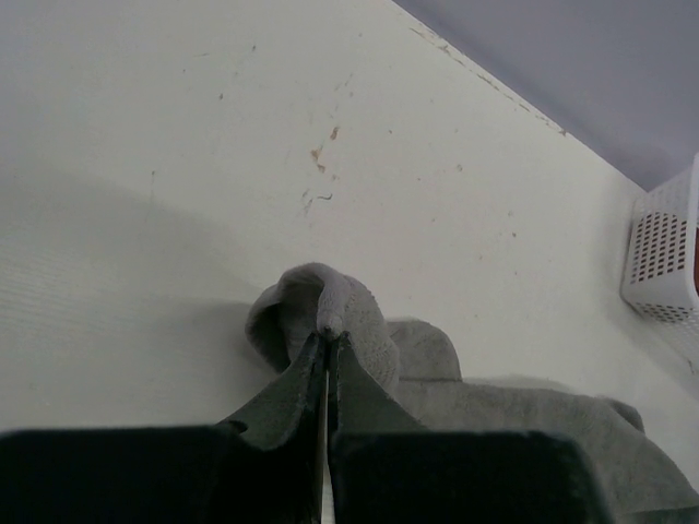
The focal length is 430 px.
- depth from camera for the spot at (82,417)
(in cm) Round it.
- 26 centimetres.
- Along the viewing direction, how far away is the spot at (380,127), in cm? Round it.
- 44 centimetres.
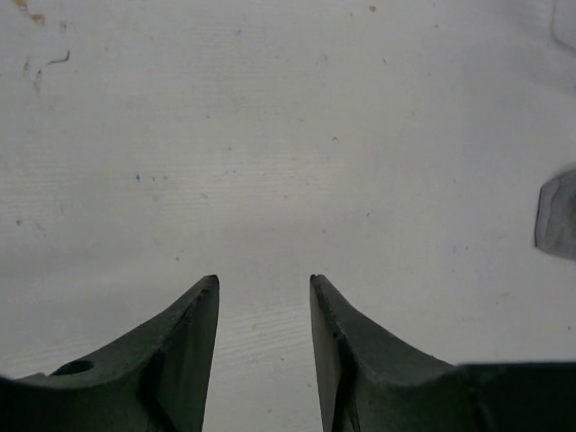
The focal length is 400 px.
- depth from camera for the spot at (447,348)
(in cm) Round it.
- 38 centimetres.
- Along the viewing direction, how far away is the spot at (36,277), in cm? Round it.
- 25 centimetres.
